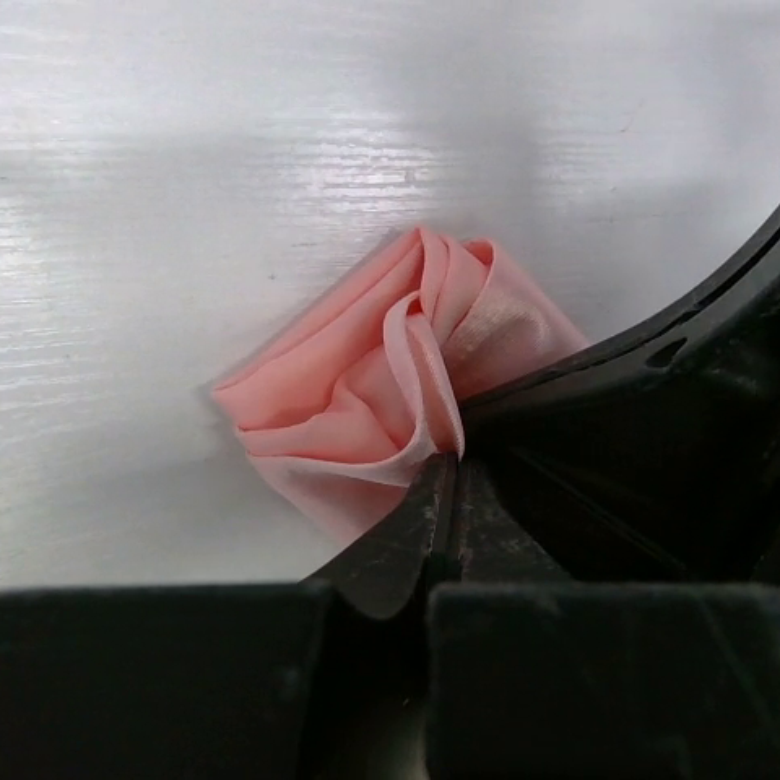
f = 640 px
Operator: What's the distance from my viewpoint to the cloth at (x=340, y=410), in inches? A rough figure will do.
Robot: About 6 in
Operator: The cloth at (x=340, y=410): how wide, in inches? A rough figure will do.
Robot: About 2 in
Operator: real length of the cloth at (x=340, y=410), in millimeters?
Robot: About 83 mm
